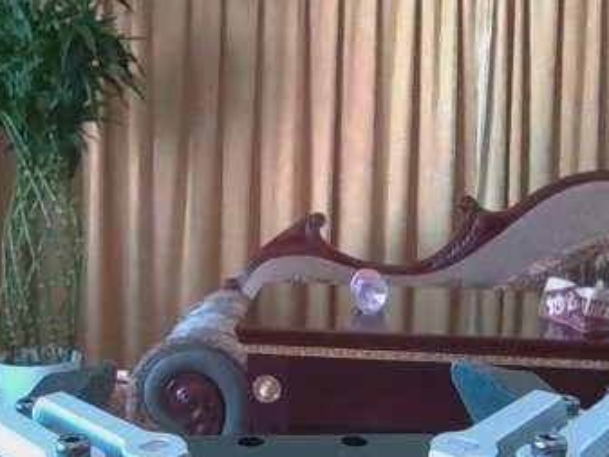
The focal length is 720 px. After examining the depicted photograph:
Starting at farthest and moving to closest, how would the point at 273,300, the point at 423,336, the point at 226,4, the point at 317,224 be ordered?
the point at 226,4 → the point at 317,224 → the point at 273,300 → the point at 423,336

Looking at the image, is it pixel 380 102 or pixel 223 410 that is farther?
pixel 380 102

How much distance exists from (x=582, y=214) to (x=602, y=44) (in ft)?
3.279

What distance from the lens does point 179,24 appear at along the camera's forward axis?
322.2 cm

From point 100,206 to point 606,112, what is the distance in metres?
2.330

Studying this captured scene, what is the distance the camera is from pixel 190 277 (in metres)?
3.326

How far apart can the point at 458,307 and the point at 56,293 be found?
6.001ft

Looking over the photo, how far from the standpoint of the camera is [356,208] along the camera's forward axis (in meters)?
3.245

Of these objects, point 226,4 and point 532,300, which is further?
point 226,4

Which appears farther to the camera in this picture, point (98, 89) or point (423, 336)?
point (98, 89)

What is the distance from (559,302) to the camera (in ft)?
4.026

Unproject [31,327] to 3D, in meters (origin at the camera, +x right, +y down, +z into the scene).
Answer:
(-1.034, 0.377, 2.632)

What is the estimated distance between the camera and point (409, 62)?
320.6 centimetres

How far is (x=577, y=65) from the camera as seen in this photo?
3.231 meters

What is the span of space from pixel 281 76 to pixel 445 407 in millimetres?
2350

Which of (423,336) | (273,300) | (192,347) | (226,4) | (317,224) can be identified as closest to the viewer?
(423,336)

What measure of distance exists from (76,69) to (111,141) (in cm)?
77.8

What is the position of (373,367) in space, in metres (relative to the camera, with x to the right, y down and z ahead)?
(0.104, 0.215, 1.119)

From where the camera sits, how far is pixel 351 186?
3242mm

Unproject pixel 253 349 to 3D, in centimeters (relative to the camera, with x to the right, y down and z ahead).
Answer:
(-8.1, 19.1, 112.6)

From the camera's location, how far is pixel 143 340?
3.270 m

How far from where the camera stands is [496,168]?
10.584 ft

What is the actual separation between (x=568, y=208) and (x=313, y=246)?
940 mm
